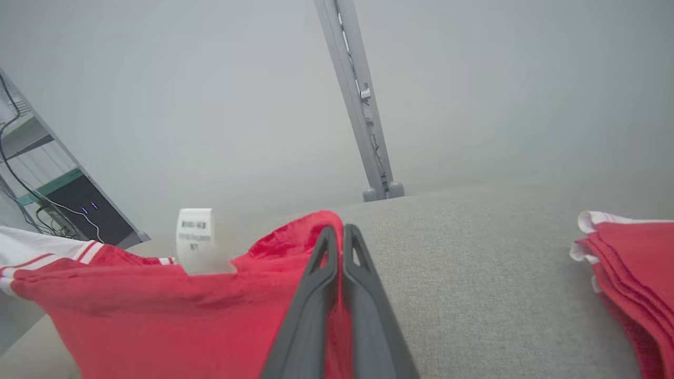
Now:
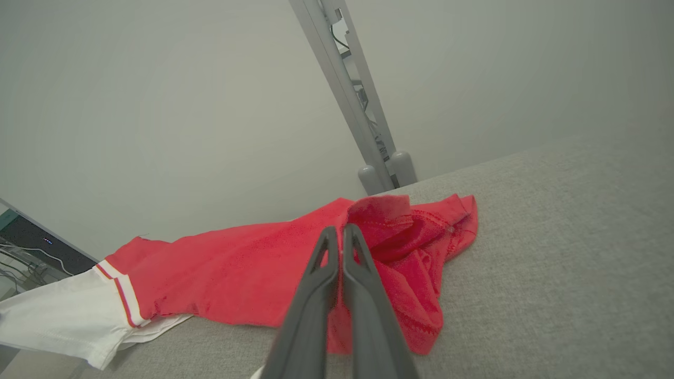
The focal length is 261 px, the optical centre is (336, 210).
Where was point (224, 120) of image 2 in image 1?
[275, 139]
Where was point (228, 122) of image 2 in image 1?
[278, 141]
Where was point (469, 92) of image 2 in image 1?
[447, 149]
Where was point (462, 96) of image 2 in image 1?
[442, 150]
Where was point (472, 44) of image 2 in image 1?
[450, 118]
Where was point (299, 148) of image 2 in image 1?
[324, 168]
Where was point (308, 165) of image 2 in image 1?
[328, 180]
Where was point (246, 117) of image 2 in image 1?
[291, 140]
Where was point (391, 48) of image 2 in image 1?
[397, 112]
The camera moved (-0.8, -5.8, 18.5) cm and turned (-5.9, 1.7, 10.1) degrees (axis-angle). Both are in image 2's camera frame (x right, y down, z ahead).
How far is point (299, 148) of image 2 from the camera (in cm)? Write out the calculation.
Same point in image 1: (324, 168)
Lens distortion: small
Corrected for the turn = (324, 168) rotated by (5.9, -1.7, -10.1) degrees = (306, 143)
Shift in x = 306 − 299 = 7 px, too small to triangulate
Depth by eye ≈ 53.5 cm
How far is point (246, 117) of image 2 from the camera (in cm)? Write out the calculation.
Same point in image 1: (291, 140)
Lens distortion: small
Corrected for the turn = (291, 140) rotated by (5.9, -1.7, -10.1) degrees = (267, 120)
Shift in x = 267 − 246 = 21 px
Pixels from centre = 267 − 336 = -69 px
Depth = (focal length × move right − pixels from centre × move ahead) ÷ shift = (261 × (-0.8) − (-69) × 18.5) ÷ 21 = (-208.8 − (-1276.5)) ÷ 21 = 1067.7 ÷ 21 = 50.8 cm
